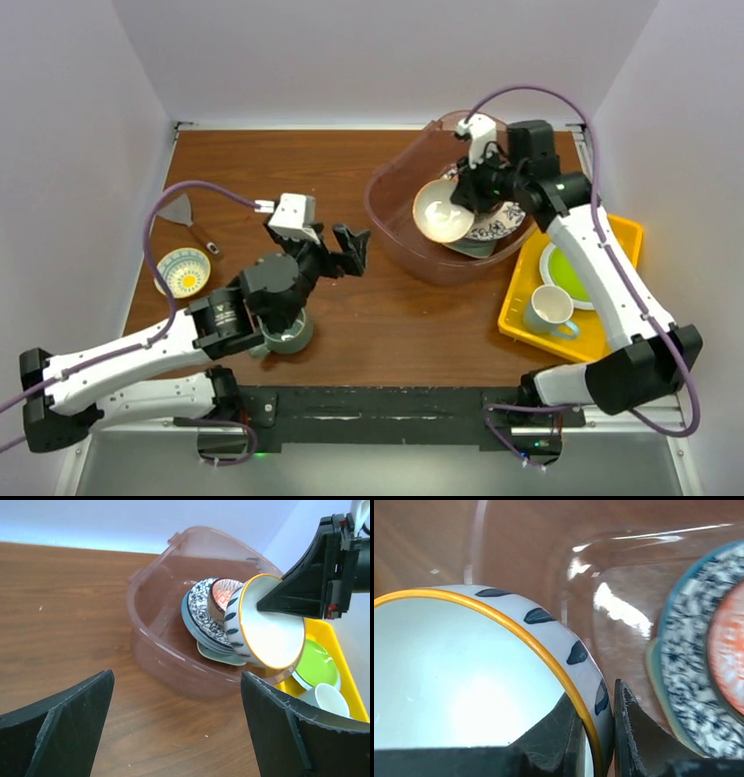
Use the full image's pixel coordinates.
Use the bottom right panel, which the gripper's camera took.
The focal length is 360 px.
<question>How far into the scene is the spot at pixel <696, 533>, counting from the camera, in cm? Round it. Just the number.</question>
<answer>38</answer>
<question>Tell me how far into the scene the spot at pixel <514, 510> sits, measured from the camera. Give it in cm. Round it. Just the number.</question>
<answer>42</answer>
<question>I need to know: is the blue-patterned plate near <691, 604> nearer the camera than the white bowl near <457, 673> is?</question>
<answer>no</answer>
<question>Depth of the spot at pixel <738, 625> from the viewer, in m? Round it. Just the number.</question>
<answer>0.27</answer>
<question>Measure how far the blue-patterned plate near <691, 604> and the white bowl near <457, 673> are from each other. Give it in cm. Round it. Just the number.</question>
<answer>22</answer>
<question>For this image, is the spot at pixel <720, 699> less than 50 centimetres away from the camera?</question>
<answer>yes</answer>
